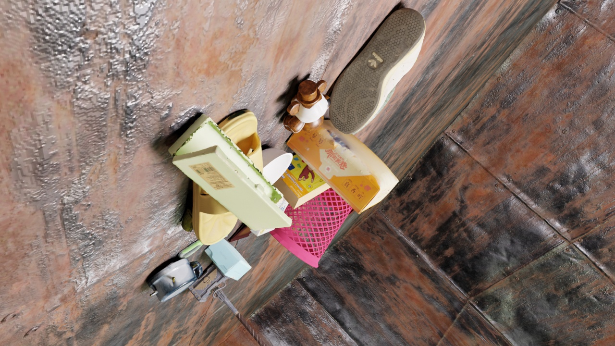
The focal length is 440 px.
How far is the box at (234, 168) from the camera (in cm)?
58.3
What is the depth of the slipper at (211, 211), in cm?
67.1
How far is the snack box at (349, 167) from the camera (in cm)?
85.8
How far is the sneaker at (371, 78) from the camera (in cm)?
80.2
